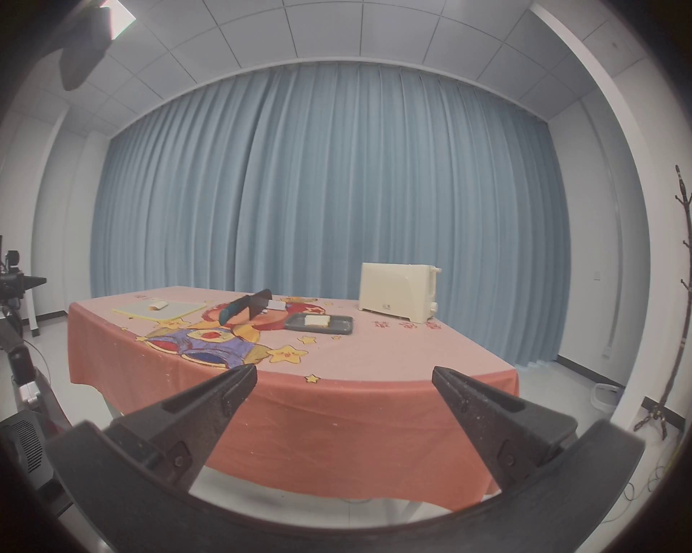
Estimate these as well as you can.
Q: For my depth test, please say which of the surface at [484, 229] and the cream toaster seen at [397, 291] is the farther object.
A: Probably the surface at [484, 229].
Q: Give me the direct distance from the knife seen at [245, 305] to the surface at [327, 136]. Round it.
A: Best guess: 5 feet.
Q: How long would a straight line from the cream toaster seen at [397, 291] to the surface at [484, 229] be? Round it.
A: It comes to 4 feet.
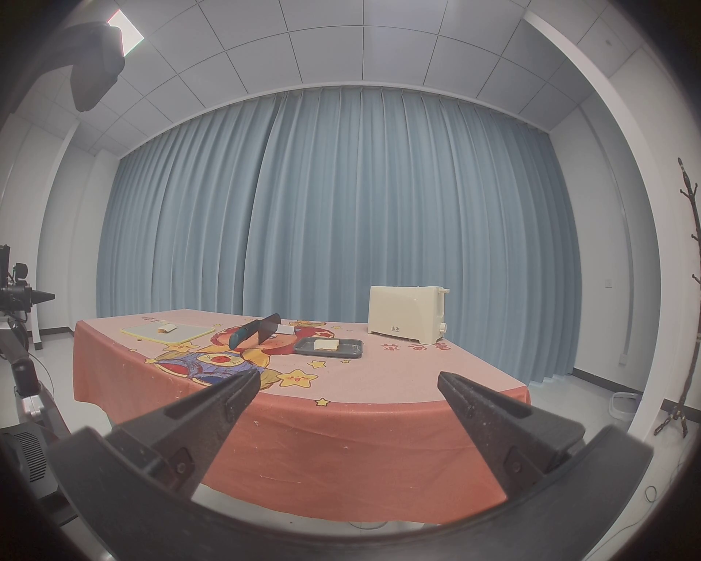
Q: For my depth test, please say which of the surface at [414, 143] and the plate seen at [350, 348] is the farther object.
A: Probably the surface at [414, 143].
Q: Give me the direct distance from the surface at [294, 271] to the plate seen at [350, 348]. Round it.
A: Best guess: 3 feet.
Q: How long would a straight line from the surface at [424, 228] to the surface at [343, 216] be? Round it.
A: It comes to 2 feet.
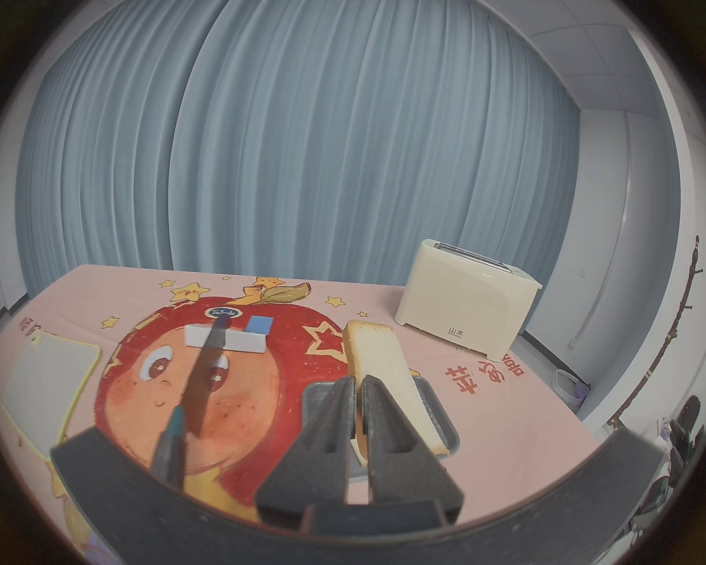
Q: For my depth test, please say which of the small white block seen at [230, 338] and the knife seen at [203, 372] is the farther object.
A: Probably the small white block.
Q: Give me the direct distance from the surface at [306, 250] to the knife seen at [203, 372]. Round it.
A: Best guess: 3 feet.
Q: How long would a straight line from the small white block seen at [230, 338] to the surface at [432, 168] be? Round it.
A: It comes to 4 feet.
